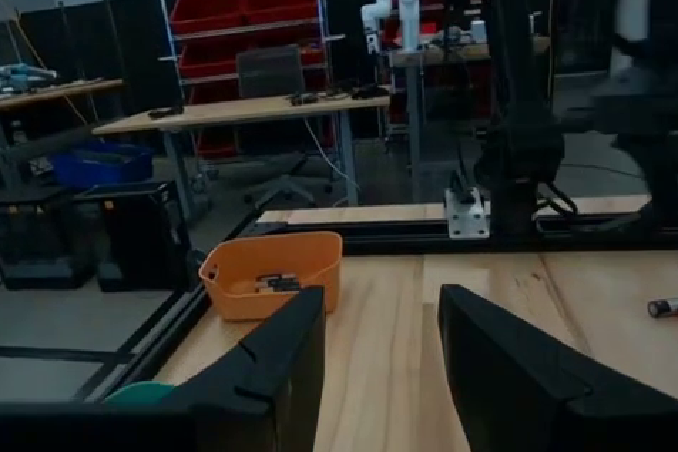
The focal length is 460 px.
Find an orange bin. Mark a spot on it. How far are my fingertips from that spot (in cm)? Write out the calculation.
Where the fingertips would meet: pixel (379, 306), depth ~ 11.0 cm
Orange bin: pixel (272, 265), depth ~ 56.9 cm
Ahead = object depth - fingertip depth = 56.9 - 11.0 = 45.9 cm
Right of the fingertips ~ -8.8 cm
Down from the fingertips ~ 3.1 cm
Straight-line distance = sqrt(ahead**2 + right**2 + down**2) = sqrt(45.9**2 + (-8.8)**2 + 3.1**2) = 46.8 cm
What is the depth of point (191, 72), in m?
3.492
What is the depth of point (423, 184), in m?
3.099
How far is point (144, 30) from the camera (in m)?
3.759
